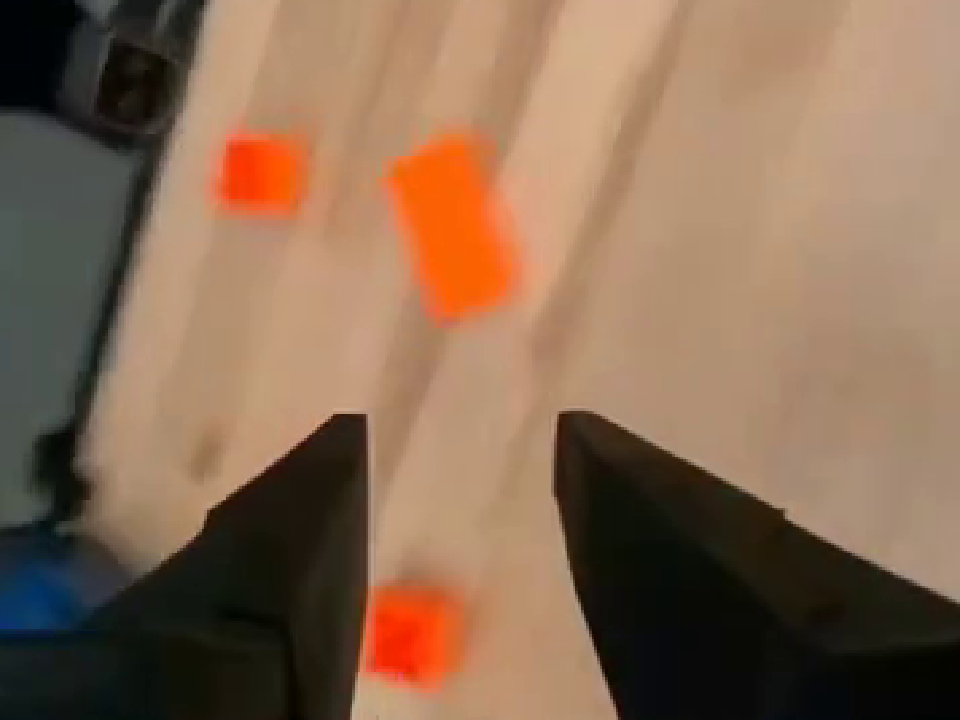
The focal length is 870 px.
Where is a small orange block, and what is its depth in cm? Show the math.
Location: (410, 627)
Edges: (410, 683), (418, 586)
Apparent span = √((418 - 410)² + (683 - 586)²) = 97 px
Actual span ≈ 3.7 cm
Depth = focal length × actual span / apparent span = 870 × 3.7 / 97 = 33.2 cm
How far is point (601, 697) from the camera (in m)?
0.312
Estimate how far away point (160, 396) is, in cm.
43.8
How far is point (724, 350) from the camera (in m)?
0.292
